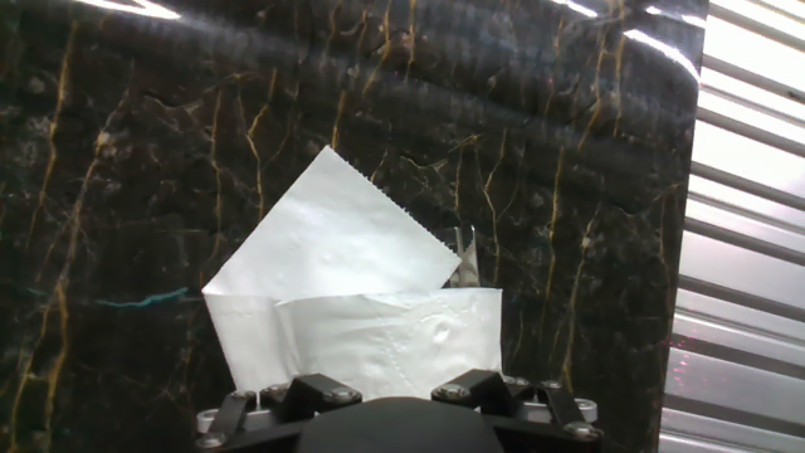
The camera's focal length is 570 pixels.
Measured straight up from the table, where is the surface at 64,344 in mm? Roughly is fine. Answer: Measured up from the table, the surface at 64,344 is at 0 mm.
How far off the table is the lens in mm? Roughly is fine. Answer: The lens's height over the table is 322 mm.
